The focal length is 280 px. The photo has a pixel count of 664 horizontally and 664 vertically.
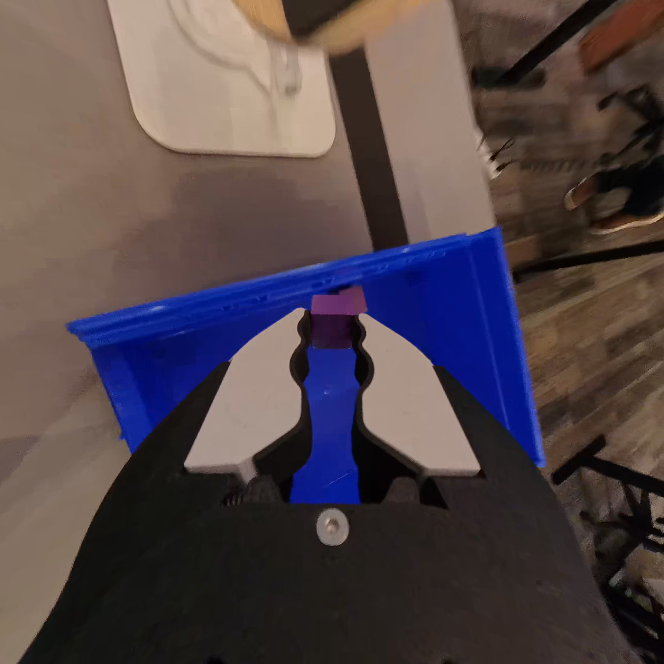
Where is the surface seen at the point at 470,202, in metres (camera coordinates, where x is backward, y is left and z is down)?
(-0.346, -0.172, -0.161)

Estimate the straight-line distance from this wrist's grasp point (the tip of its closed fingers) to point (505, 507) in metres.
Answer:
0.104

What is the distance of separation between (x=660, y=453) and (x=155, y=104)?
363.4 cm

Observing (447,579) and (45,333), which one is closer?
(447,579)

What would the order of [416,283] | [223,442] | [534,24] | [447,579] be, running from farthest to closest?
[534,24] > [416,283] > [223,442] > [447,579]

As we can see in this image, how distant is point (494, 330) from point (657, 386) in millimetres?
3156

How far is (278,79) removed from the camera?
0.222 meters

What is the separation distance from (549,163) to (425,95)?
75.50 inches

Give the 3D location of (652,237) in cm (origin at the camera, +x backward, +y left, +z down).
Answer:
(-213.2, -245.5, -72.1)

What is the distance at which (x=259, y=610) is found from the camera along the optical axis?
0.041 m

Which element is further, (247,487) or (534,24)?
(534,24)

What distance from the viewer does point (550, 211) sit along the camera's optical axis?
166.5 cm

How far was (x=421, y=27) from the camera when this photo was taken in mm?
315

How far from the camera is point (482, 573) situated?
0.147 feet

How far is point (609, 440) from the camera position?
6.438 ft

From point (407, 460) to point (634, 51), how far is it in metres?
3.519

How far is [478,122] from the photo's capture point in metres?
1.434

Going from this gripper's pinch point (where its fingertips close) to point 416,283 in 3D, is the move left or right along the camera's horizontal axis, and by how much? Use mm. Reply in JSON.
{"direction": "right", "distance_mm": 92}

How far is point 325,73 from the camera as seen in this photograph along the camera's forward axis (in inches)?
10.57

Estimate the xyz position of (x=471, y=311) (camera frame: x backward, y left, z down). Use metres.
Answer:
(-0.259, -0.130, -0.019)

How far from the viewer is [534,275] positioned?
5.268 ft

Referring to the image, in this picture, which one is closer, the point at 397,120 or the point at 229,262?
the point at 229,262

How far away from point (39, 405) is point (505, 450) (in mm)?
280

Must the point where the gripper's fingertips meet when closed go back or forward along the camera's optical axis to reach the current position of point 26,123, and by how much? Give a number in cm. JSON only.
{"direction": "forward", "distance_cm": 4.6}

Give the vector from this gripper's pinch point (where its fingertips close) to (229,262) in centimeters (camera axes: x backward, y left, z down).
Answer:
(-9.7, 9.0, -5.3)

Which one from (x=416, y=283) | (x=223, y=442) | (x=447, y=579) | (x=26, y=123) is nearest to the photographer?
(x=447, y=579)

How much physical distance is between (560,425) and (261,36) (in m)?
2.273
